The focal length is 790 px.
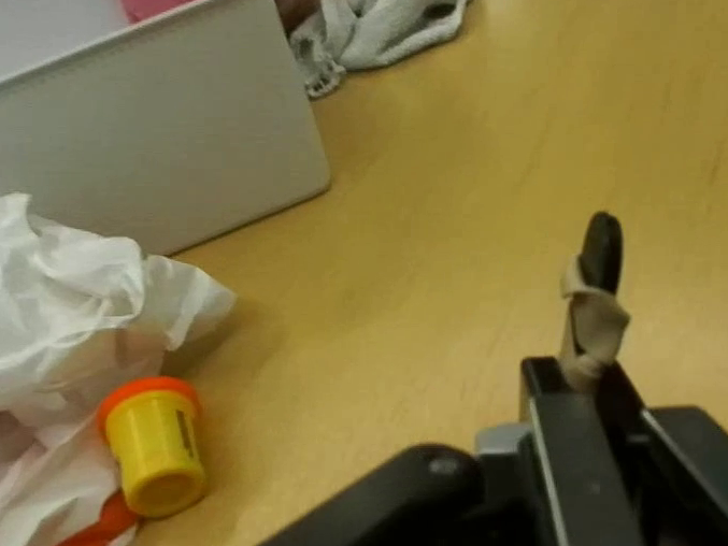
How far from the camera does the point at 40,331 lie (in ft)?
1.37

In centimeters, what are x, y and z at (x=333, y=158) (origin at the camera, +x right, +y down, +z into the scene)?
(-2.3, -8.9, 62.5)

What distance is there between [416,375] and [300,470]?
0.252 ft

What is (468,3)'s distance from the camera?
2.535ft

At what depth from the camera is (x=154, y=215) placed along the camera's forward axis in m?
0.56

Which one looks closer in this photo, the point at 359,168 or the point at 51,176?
the point at 51,176

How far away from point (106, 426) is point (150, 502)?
0.05 m

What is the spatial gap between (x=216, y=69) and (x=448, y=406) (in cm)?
26.5

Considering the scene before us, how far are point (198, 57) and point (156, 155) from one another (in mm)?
73

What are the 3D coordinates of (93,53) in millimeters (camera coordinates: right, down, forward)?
(-158, -129, 485)

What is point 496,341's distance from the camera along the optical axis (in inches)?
16.24

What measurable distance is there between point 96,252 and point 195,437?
4.84 inches

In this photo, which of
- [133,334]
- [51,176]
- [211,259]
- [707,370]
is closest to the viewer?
[707,370]

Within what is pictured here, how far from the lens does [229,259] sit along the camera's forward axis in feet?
1.85

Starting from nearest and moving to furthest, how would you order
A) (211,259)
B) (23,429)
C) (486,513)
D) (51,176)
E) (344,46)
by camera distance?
(486,513) → (23,429) → (51,176) → (211,259) → (344,46)

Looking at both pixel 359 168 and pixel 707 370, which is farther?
pixel 359 168

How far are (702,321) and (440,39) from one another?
43.1 cm

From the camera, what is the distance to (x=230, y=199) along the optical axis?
0.57m

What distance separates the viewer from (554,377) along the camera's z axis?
6.09 inches

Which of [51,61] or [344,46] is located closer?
[51,61]

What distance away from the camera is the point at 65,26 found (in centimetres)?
73.3

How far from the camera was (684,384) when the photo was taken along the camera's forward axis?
13.75 inches

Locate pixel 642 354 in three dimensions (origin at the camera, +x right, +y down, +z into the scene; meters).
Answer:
(0.135, 0.039, 0.371)
